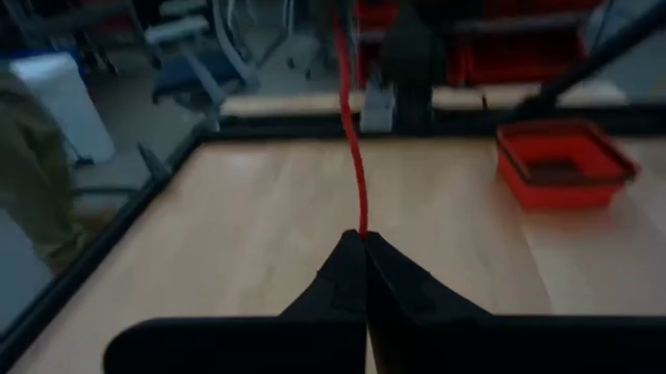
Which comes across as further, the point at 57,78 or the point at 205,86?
the point at 57,78

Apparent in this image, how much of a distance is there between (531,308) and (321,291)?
0.29m

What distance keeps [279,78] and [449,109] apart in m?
2.64

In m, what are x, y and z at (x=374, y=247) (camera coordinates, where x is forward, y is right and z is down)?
(0.092, 0.011, 0.016)

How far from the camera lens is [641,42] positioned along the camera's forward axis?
1.307 feet

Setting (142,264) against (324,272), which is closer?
(324,272)

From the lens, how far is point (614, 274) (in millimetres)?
305

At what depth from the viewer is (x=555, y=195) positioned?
357mm

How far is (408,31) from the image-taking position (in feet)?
1.43

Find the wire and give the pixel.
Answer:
[352,135]

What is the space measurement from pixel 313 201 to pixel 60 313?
0.29 metres

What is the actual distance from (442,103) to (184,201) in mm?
433

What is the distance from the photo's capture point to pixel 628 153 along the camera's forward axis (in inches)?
17.41

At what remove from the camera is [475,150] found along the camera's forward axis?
19.20 inches

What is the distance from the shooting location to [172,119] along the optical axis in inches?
99.84

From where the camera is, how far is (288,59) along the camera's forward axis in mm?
3322

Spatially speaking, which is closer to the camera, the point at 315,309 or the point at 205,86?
the point at 315,309

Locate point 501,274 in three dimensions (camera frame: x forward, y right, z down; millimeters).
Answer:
(320, 159, 81)
